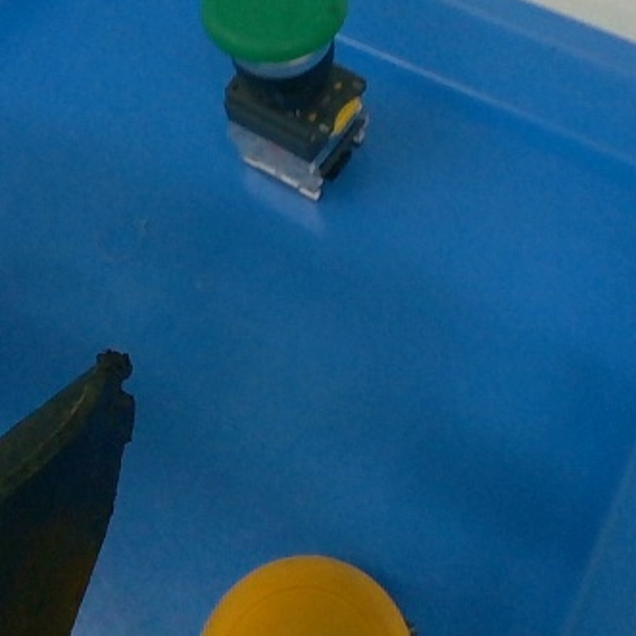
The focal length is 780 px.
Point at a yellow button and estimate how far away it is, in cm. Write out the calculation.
Position in the image: (304, 615)
Endpoints: (216, 608), (398, 608)
Apparent size = 398 - 216 = 182 px
True size ≈ 3.3 cm
Depth = focal length · true size / apparent size = 780 · 3.3 / 182 = 14.1 cm
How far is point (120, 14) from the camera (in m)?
0.301
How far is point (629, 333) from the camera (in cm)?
23.3
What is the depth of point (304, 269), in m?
0.245
